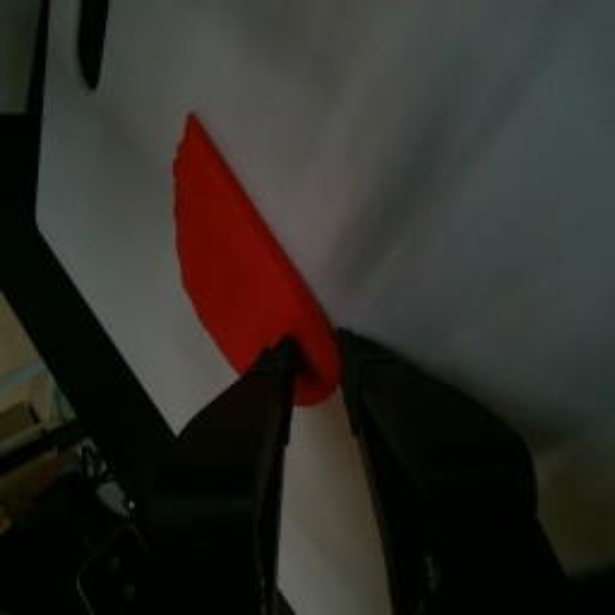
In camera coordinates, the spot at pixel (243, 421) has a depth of 86 millimetres.
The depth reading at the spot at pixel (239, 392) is 99 millimetres.
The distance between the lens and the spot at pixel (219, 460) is 74 millimetres.
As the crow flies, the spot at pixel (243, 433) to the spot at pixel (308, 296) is 60 millimetres.
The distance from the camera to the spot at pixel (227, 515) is 70 millimetres.
